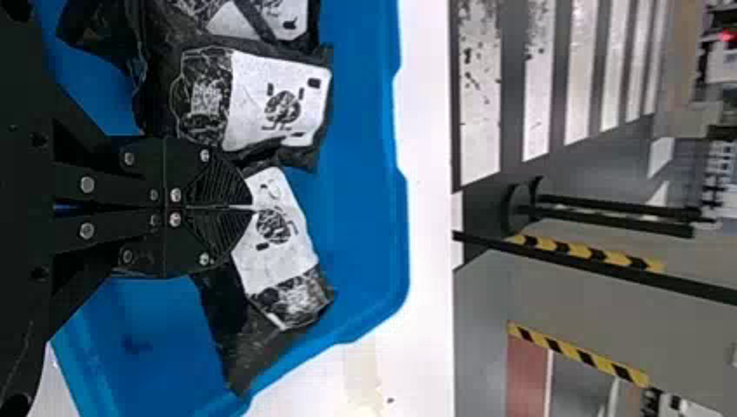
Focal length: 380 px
**Question:** Could you estimate how far the outer packet at 277,230 is from the camera? Measure in m.
**Answer:** 0.21 m

**Question:** Could you estimate how far the surface at 391,188 is from the camera? Measure in m.
**Answer:** 0.31 m

**Question:** Could you estimate how far the surface at 710,32 is from the camera? Measure in m.
**Answer:** 6.46 m

